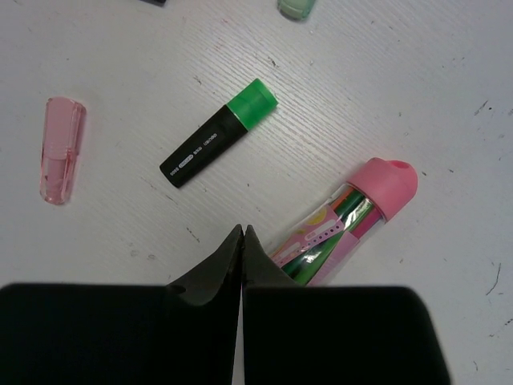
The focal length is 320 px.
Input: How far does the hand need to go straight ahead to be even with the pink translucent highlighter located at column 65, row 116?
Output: 122 millimetres
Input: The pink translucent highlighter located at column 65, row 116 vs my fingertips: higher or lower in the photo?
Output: Higher
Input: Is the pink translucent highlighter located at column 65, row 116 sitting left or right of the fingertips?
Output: Left
